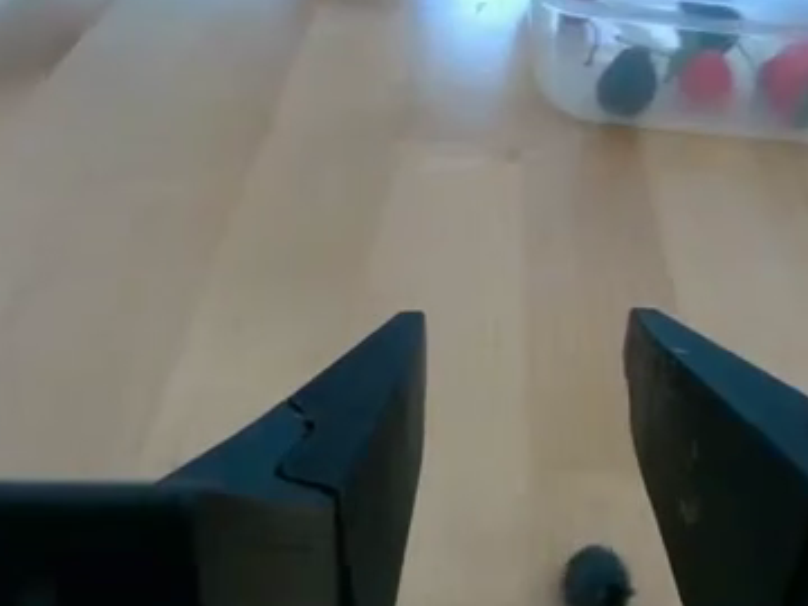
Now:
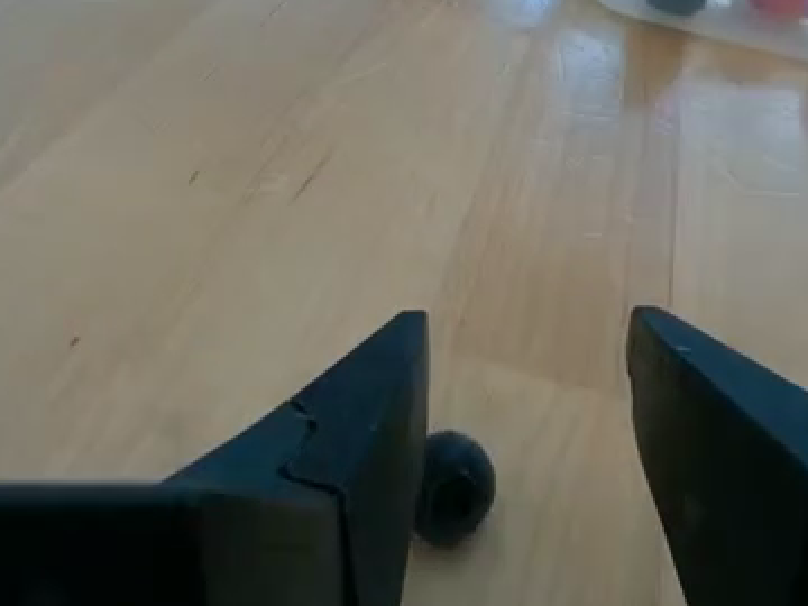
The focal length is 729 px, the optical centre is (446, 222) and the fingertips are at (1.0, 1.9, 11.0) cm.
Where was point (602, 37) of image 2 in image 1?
[570, 141]
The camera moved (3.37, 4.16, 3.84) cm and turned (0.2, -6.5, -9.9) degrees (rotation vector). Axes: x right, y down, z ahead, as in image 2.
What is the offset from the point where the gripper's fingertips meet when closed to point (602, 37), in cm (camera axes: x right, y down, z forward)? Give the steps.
Match in image 1: (570, 141)
Lens distortion: small
Corrected for the turn = (570, 141) rotated by (-0.2, 6.5, 9.9) degrees = (669, 172)
Parallax in y = 172 - 37 = 135 px
Pixels from centre = 172 - 222 = -50 px
Depth = (focal length × move down - pixels from centre × move ahead) / parallax = (729 × 4.16 - (-50) × 3.84) / 135 = (3032.64 - (-192)) / 135 = 3224.64 / 135 = 23.9 cm
Right of the camera = (x - centre x) × depth / focal length = (602 - 446) × 23.9 / 729 = 5.1 cm
Down from the camera = (y - centre y) × depth / focal length = (37 - 222) × 23.9 / 729 = -6.1 cm
From the fingertips = (right, down, depth) - fingertips = (5.1, -6.1, 23.9) - (1.0, 1.9, 11.0) = (4.1, -8.0, 12.9) cm
Is that point where the fingertips would close? no
